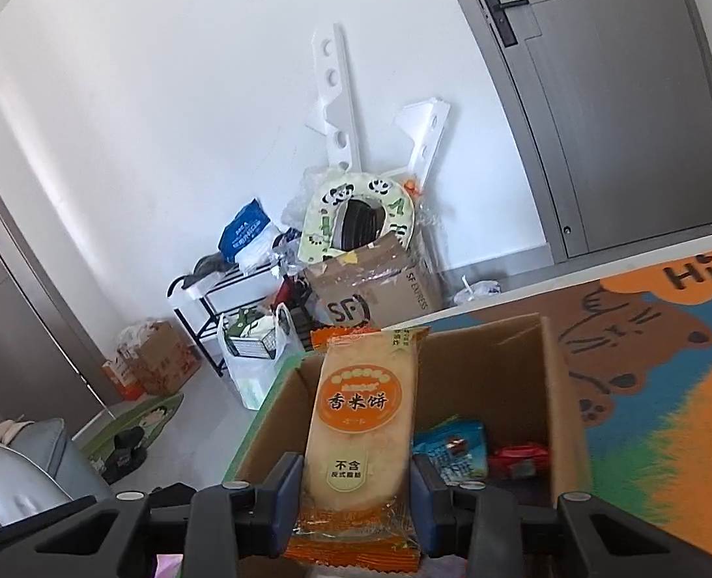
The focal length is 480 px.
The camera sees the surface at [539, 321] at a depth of 240 mm.
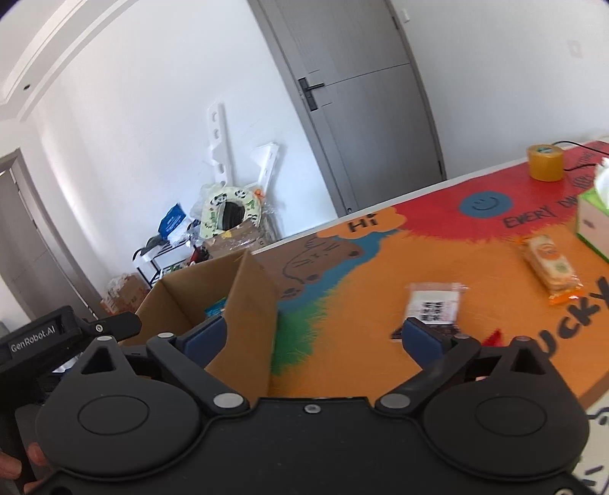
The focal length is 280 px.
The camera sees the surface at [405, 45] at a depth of 1435 mm.
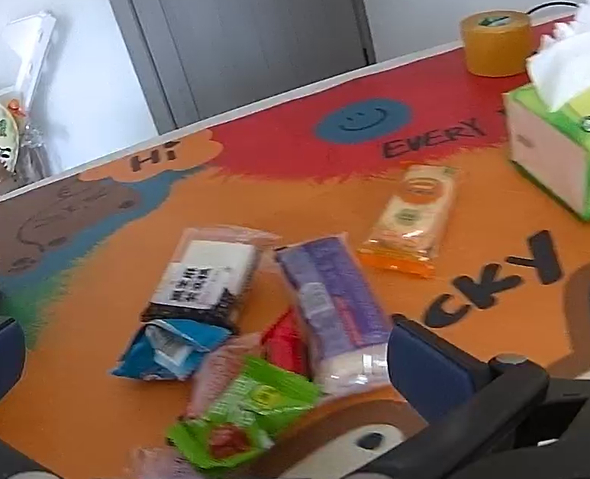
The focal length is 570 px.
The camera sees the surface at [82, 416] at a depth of 306 mm.
